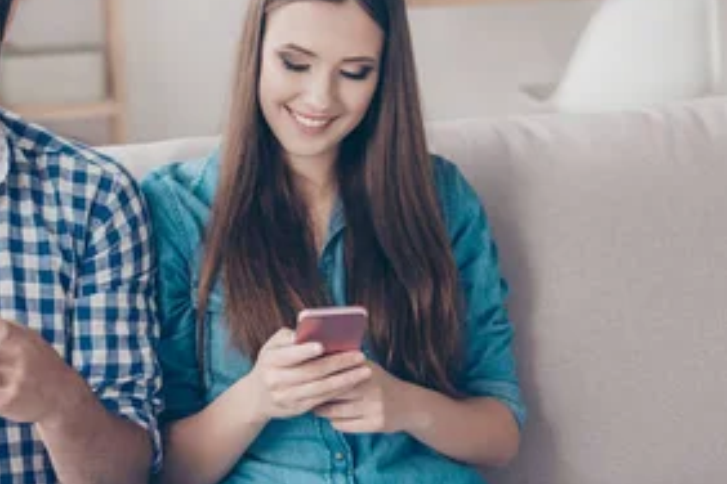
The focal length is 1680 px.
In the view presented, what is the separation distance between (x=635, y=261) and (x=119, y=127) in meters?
2.50

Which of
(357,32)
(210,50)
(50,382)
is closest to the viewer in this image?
(50,382)

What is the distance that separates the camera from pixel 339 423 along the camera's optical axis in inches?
60.2

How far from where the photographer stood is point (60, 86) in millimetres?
4061

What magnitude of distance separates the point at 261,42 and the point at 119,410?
0.39 metres

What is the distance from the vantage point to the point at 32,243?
59.3 inches

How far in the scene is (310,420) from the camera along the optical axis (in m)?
1.59

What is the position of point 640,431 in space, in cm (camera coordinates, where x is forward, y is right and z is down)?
(179, 29, 20)

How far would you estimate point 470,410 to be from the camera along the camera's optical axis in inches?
63.4

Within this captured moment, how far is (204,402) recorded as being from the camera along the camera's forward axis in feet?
5.31

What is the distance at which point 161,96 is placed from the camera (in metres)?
4.41

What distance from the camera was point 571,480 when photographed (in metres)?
1.77

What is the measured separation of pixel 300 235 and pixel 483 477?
1.05ft

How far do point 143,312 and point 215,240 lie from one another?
0.10 m

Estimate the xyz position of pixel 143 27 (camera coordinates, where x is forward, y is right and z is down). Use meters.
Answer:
(4.35, -0.57, -0.56)

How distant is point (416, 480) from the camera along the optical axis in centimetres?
160

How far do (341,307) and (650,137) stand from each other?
0.46m

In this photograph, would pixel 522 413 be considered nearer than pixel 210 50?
Yes

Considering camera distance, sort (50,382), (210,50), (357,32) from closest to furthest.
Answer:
(50,382) → (357,32) → (210,50)

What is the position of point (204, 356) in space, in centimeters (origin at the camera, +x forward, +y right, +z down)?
(161, -15, 11)

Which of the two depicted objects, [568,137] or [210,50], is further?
[210,50]

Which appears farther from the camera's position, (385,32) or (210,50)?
(210,50)

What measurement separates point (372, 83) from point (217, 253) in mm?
226
